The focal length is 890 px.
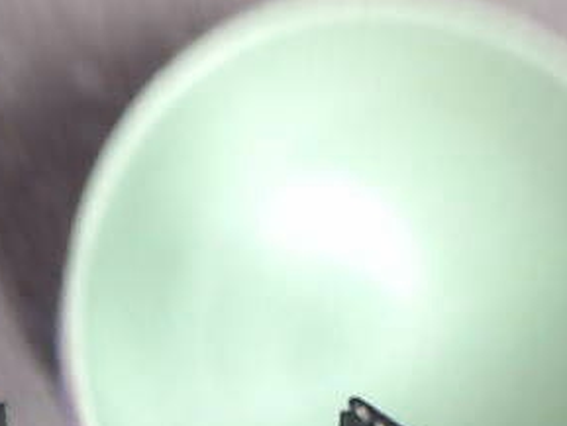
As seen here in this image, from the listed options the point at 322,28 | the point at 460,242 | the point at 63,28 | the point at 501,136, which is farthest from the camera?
the point at 63,28

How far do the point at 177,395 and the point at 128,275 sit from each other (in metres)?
0.04

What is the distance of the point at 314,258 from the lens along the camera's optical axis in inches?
11.88

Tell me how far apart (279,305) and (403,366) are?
0.04m

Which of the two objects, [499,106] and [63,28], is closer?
[499,106]

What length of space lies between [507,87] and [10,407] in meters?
0.18

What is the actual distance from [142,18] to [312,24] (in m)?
0.12

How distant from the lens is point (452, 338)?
29.4 centimetres

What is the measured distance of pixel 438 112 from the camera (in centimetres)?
26.5

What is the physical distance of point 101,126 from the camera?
316mm

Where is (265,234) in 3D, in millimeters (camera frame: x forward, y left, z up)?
(295, 6, -7)

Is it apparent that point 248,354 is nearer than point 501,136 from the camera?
No

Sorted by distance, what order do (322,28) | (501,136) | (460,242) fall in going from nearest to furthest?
(322,28), (501,136), (460,242)

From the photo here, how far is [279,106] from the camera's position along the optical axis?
261 millimetres

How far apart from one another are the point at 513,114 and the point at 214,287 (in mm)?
103

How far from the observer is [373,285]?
0.30m

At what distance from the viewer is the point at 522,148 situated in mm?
262

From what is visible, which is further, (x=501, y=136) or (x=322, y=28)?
(x=501, y=136)

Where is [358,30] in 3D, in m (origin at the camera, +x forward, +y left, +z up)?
(0.240, -0.019, 0.048)

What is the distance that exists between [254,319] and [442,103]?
0.09 metres

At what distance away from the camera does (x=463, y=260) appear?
291mm

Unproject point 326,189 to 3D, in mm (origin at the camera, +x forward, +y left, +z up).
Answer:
(295, -14, 8)

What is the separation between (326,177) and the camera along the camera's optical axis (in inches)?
11.51
